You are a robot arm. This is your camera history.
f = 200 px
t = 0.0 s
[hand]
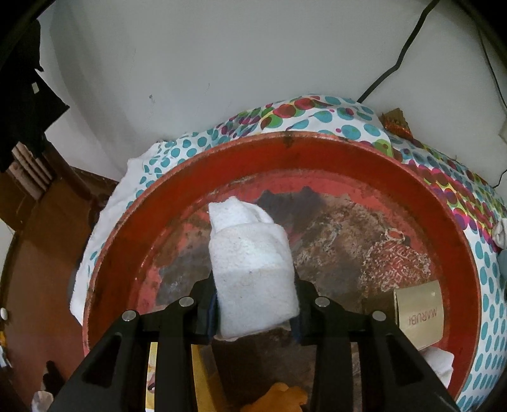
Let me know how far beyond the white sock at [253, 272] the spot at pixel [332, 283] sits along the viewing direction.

4.6cm

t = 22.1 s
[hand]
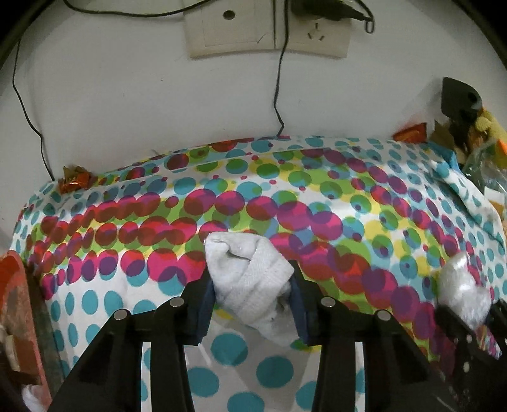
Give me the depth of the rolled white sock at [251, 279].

9.2cm

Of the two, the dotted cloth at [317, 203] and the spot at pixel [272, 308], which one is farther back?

the dotted cloth at [317, 203]

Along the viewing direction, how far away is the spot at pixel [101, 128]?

17.7cm

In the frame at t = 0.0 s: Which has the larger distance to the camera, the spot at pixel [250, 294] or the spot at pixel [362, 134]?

the spot at pixel [362, 134]

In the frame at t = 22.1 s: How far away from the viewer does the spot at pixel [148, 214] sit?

17.7cm

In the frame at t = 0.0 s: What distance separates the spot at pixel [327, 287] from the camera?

13.2cm

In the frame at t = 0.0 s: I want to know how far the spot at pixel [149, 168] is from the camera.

41.8cm

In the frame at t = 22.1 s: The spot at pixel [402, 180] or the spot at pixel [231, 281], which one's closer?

the spot at pixel [231, 281]

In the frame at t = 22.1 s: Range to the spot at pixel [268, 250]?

10.2cm

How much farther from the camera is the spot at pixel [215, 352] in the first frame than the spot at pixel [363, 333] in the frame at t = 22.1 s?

5.4cm

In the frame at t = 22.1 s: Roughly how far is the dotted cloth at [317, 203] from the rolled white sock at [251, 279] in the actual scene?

11.4cm

